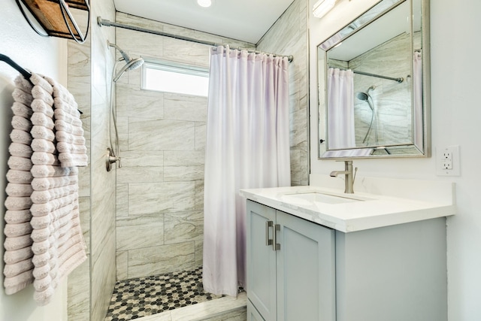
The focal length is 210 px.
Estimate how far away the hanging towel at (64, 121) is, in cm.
75.0
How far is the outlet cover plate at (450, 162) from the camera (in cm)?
89.2
